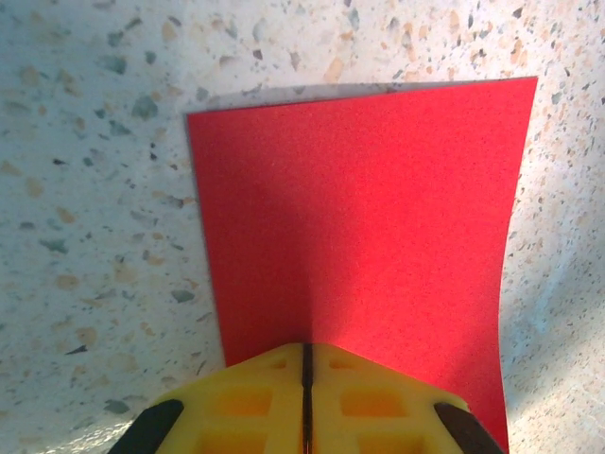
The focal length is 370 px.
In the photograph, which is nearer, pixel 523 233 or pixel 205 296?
pixel 205 296

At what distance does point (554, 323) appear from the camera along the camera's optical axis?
0.165 meters

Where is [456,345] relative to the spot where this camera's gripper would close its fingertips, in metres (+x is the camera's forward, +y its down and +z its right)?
(0.033, 0.007, 0.052)

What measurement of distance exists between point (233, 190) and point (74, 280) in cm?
3.1

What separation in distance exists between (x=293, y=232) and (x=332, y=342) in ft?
0.117

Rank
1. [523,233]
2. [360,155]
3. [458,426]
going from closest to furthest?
[458,426] < [360,155] < [523,233]

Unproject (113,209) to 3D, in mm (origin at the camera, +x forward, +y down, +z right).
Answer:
(60, -3, -31)

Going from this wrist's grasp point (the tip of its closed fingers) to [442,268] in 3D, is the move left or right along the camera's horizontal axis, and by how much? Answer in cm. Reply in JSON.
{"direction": "right", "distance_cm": 4.0}

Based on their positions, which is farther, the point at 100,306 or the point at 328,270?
the point at 328,270

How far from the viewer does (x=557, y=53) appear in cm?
10.0

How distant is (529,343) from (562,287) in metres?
0.028

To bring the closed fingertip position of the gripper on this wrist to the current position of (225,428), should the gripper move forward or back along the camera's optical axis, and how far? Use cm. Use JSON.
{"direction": "back", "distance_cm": 3.5}

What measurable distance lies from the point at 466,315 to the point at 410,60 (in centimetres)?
8.6

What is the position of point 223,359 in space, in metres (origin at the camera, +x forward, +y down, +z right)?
(0.082, 0.030, -0.018)

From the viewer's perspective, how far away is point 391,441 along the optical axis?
0.058 meters

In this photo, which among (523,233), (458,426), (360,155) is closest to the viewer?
(458,426)

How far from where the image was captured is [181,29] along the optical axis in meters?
0.056

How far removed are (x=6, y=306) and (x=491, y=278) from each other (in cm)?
12.7

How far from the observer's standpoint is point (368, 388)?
2.75 inches

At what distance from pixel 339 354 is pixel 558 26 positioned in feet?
0.332

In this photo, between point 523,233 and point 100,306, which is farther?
point 523,233

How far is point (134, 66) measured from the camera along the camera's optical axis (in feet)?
0.179

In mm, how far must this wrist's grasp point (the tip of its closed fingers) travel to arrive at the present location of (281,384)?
25

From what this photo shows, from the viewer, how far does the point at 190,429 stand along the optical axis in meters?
0.057

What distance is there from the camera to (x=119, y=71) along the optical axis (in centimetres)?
5.4

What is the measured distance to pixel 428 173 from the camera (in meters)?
0.091

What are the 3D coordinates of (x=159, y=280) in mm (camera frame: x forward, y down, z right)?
(68, 10, -27)
